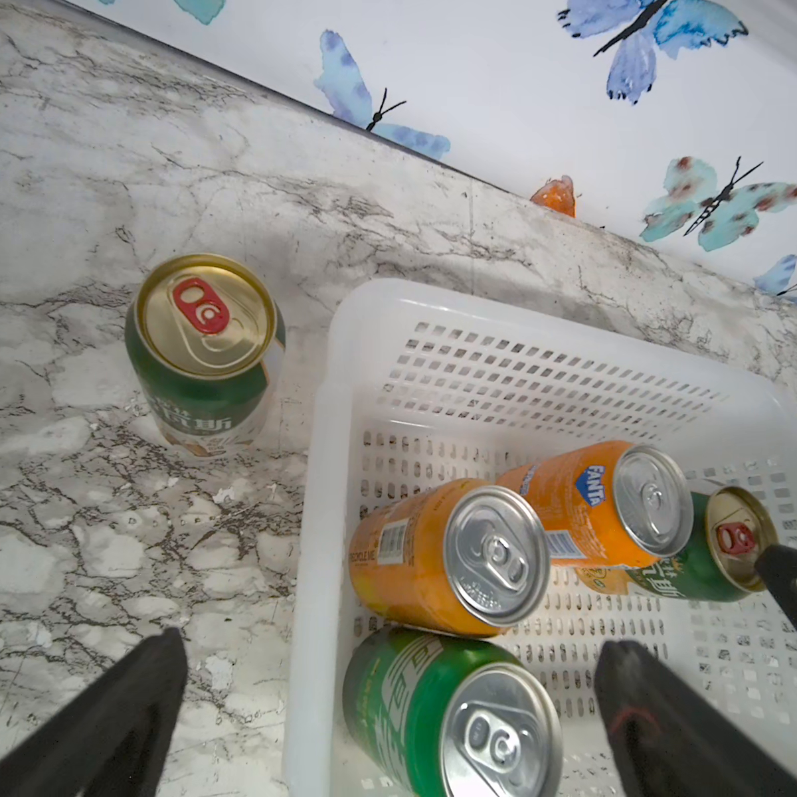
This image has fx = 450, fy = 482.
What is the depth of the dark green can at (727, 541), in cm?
24.3
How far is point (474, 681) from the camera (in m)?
0.172
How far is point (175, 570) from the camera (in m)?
0.249
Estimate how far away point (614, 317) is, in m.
0.446
